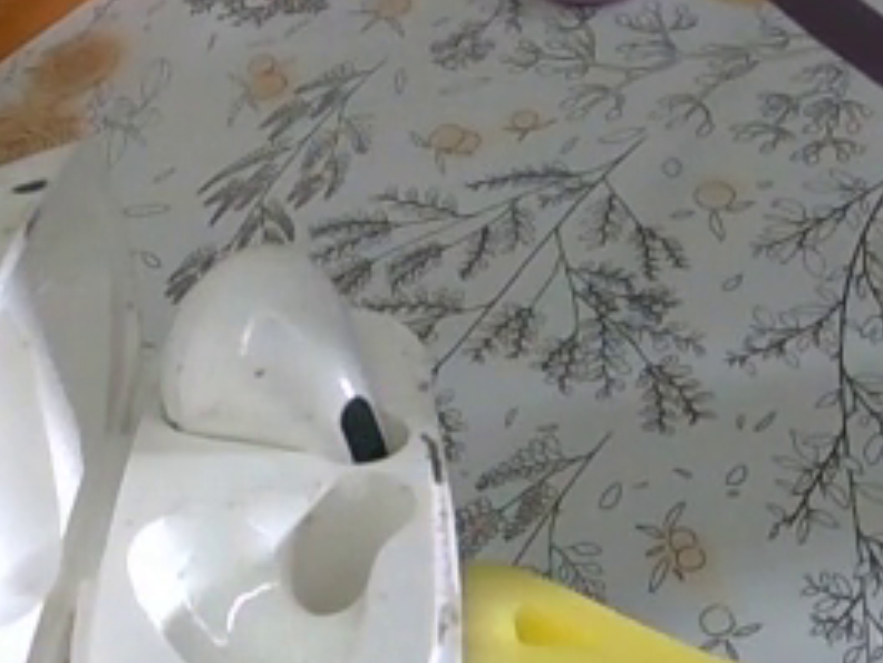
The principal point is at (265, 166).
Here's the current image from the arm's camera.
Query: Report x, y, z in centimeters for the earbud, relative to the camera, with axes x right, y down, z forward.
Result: [0.0, 1.3, 8.4]
